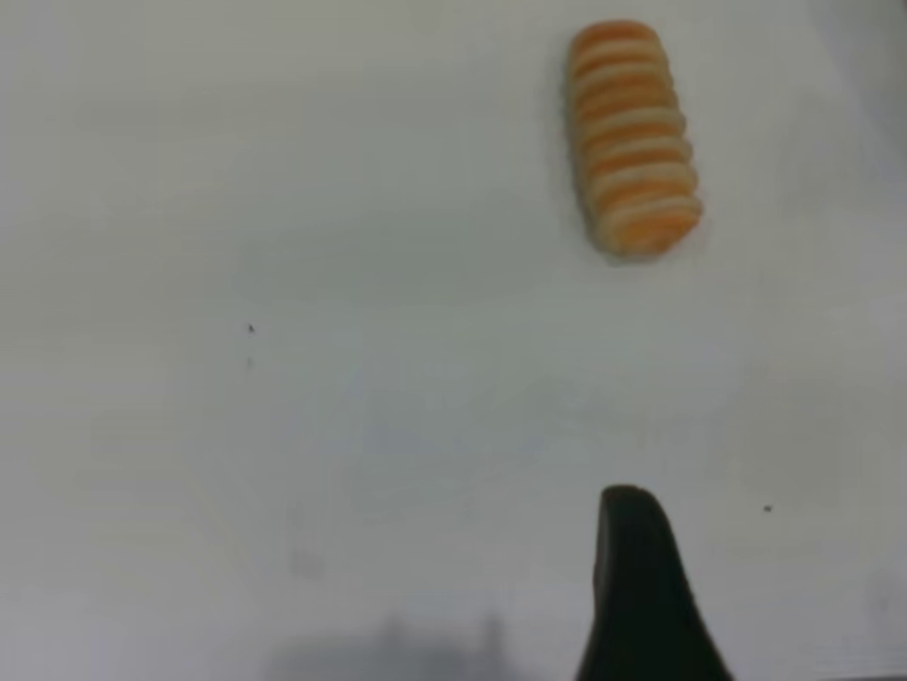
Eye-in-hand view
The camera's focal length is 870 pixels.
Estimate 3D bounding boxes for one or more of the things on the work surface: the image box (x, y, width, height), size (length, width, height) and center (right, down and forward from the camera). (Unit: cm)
1. orange striped bread roll: [568, 21, 134, 236]; [13.7, 5.9, 4.4]; [10.1, -11.4, 51.1] cm

